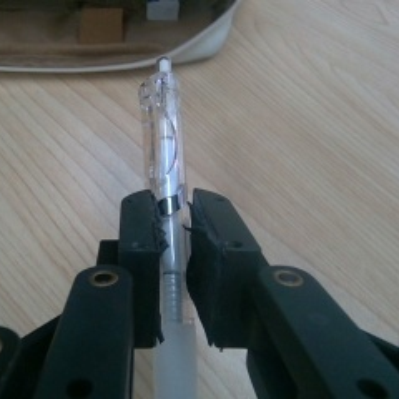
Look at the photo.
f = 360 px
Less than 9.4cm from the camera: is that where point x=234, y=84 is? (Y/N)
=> N
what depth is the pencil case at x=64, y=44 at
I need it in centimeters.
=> Approximately 19.6cm
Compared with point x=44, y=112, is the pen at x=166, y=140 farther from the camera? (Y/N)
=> N
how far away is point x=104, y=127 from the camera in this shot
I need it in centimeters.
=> Approximately 18.0cm
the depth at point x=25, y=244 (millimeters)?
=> Approximately 148mm
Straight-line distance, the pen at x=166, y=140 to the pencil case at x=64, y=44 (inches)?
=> Approximately 5.5in
